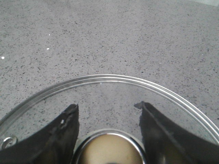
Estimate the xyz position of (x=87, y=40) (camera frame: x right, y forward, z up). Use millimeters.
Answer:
(-40, 295, 61)

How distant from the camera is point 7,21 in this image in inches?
12.93

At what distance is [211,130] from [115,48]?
6.90 inches

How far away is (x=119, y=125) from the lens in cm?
18.5

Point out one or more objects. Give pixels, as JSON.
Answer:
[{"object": "glass lid", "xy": [113, 77]}]

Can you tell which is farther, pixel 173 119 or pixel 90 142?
pixel 173 119

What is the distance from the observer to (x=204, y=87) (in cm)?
23.1

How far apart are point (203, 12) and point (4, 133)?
433 millimetres

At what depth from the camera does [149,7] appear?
0.395 metres

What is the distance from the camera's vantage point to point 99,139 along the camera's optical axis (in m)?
0.097

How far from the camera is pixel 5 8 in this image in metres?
0.363

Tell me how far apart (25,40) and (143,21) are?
0.227m

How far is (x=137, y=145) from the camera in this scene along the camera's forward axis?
96 mm

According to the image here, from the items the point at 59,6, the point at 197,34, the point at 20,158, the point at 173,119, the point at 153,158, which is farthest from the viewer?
the point at 59,6

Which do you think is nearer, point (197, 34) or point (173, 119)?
point (173, 119)

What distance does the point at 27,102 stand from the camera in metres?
0.199

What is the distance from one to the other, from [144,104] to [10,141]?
14.4 cm

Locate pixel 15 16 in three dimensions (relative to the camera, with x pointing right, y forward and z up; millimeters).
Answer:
(-189, 343, 119)
